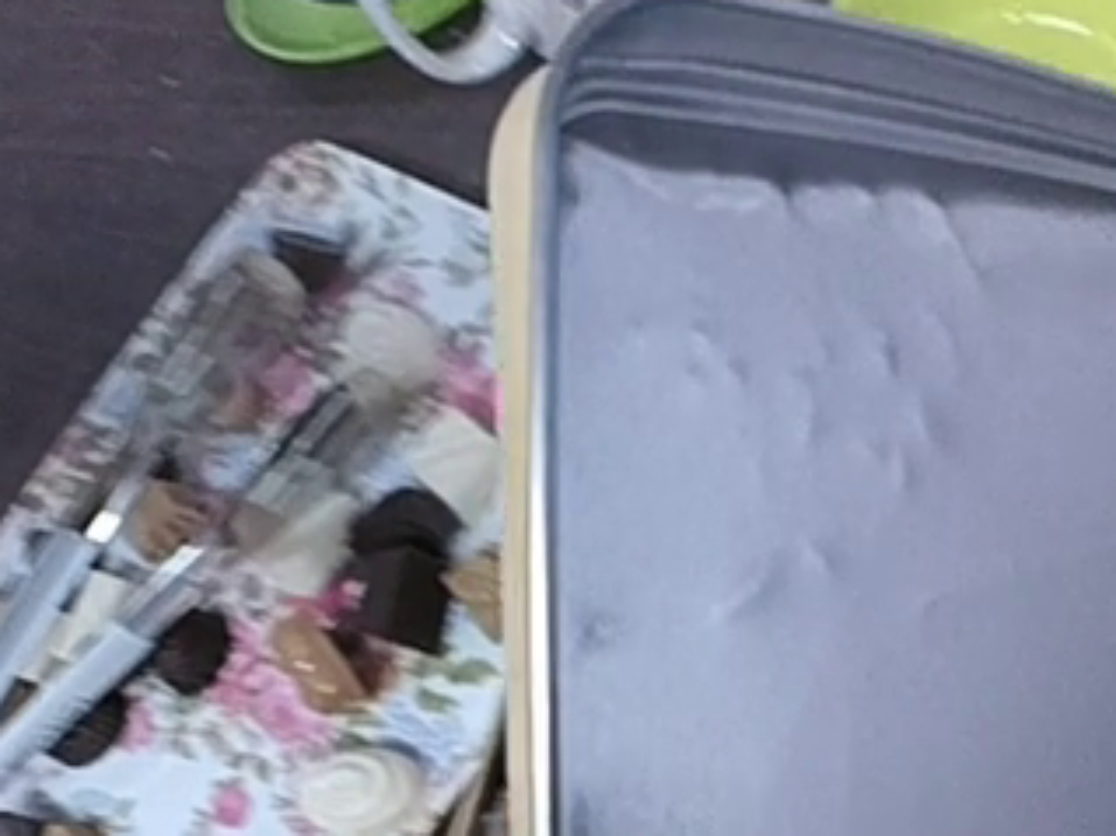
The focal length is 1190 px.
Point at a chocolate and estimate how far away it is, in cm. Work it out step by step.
Pixel: (407, 603)
Endpoints: (400, 547), (400, 645)
Span in the image = 645 - 547 = 98 px
Actual span ~ 2.7 cm
Distance = focal length * actual span / span in the image = 1190 * 2.7 / 98 = 32.8 cm
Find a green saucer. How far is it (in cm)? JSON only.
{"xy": [288, 26], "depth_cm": 45.7}
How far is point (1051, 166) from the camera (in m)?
0.13
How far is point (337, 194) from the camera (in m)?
0.43
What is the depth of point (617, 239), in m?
0.11
